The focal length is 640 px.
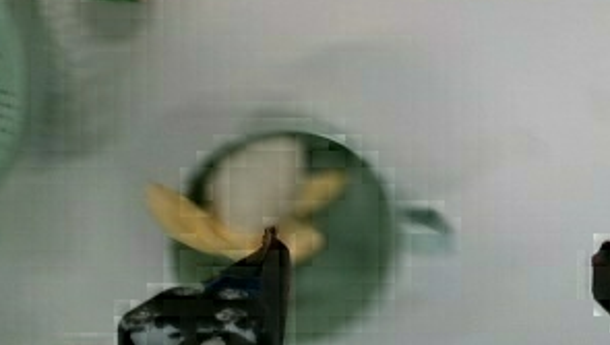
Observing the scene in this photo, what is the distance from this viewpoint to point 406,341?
37.7 centimetres

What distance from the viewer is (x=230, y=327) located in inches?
4.34

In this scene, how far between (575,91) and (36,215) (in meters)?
0.336

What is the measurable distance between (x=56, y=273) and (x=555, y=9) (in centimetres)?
34.5

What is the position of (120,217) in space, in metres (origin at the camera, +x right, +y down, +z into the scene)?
(-0.112, 0.028, 0.392)

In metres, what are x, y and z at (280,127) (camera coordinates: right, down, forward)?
(-0.015, -0.028, 0.391)

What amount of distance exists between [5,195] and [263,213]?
0.155 m

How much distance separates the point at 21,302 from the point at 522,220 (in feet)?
0.996

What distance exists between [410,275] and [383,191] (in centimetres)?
5.2

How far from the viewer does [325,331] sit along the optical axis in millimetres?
379

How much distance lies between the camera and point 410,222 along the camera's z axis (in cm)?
38.2

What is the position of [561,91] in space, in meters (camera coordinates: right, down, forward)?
(0.157, -0.050, 0.389)

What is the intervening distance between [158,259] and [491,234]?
201 mm

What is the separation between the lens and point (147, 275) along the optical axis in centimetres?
38.9

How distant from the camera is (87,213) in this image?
390 millimetres

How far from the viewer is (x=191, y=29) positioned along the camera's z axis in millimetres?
393

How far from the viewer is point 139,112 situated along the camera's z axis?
0.393 meters

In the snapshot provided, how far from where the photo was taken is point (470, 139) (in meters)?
0.387
